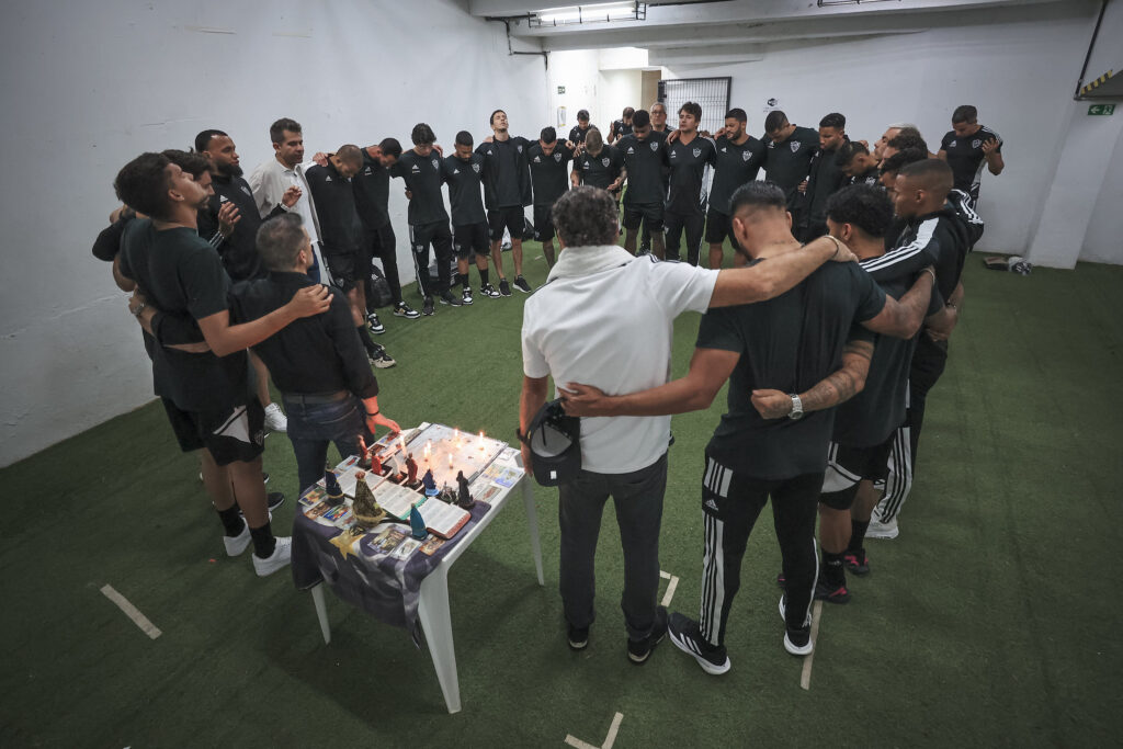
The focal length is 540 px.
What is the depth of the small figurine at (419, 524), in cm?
185.0
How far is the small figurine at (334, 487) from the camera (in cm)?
203.7
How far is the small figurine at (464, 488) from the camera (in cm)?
200.0
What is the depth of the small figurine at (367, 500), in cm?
190.5
